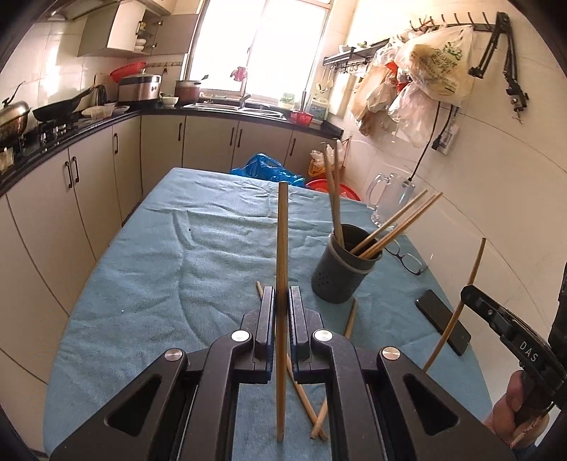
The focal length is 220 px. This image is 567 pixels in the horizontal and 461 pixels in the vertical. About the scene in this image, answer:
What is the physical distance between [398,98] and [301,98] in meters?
1.329

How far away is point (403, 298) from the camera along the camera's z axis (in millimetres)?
371

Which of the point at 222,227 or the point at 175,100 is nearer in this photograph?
the point at 222,227

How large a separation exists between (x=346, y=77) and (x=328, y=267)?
160.6 centimetres

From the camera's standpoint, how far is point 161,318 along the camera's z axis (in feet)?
0.751

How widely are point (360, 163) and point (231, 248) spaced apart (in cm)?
101.6

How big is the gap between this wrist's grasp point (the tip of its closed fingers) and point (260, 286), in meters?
0.188

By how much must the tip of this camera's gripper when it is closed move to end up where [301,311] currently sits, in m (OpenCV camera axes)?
(0.009, 0.000, -0.035)

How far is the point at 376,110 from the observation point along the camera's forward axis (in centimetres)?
84.6

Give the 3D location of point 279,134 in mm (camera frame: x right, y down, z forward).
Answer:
(-17, -683, 1354)

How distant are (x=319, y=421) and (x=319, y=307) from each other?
17.4 centimetres

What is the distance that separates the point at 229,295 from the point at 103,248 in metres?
1.233

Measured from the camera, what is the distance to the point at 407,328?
31.0 centimetres

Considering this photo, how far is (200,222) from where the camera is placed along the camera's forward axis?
39.6 cm

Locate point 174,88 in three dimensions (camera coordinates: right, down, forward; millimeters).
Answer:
(-941, -1294, 1417)

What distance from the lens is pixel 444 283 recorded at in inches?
20.86

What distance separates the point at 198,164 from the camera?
1404 millimetres

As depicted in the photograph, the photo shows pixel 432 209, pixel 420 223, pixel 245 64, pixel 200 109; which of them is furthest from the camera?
pixel 245 64

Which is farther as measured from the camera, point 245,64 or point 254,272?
point 245,64

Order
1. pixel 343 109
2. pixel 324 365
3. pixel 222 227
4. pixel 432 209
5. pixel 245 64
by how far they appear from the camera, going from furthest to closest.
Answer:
pixel 245 64, pixel 343 109, pixel 432 209, pixel 222 227, pixel 324 365

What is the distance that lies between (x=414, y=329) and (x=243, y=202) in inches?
17.53

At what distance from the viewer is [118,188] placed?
1.079 meters

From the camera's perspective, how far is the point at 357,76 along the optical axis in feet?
3.671

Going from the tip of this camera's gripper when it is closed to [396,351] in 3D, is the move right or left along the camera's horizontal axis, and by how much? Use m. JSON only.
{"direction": "right", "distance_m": 0.042}

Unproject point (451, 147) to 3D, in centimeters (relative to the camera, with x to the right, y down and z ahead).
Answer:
(56.7, -29.7, 52.1)

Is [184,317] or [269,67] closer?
[184,317]

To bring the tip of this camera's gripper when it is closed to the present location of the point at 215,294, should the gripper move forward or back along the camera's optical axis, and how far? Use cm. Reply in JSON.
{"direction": "forward", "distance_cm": 15.3}
